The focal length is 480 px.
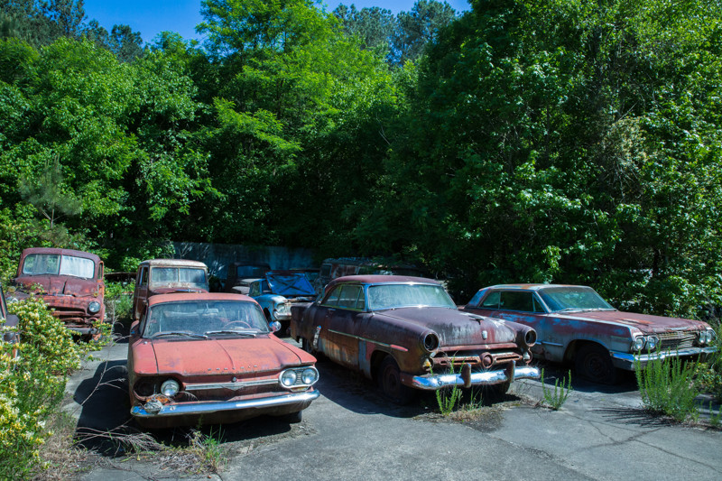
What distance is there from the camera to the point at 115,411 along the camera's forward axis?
5793 millimetres

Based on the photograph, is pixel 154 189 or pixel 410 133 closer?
pixel 410 133

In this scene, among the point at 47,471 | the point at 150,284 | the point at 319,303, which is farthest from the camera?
the point at 150,284

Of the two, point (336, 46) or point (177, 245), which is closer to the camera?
point (177, 245)

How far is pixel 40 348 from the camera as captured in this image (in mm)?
6137

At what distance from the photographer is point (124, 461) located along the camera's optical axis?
171 inches

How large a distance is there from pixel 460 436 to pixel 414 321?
1573mm

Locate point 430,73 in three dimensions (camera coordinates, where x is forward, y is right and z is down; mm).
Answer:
(15469, 2272, -5424)

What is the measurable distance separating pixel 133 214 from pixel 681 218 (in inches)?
765

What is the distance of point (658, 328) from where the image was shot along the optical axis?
705 cm

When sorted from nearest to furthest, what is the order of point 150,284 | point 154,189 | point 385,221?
point 150,284 → point 385,221 → point 154,189

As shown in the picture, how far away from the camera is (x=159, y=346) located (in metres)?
5.20

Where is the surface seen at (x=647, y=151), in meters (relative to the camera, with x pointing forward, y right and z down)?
(10.97, 6.60, -2.06)

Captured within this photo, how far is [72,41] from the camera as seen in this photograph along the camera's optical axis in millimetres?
21484

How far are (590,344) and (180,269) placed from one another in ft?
32.5

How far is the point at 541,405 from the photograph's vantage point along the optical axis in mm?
6215

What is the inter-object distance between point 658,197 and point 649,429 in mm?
6681

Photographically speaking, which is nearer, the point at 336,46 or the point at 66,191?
the point at 66,191

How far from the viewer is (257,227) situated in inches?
858

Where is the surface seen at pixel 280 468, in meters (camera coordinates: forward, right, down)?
(4.25, -0.72, 2.04)

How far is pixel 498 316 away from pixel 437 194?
5376 millimetres

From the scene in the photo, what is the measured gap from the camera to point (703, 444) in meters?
4.90

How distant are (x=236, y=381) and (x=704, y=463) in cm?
449
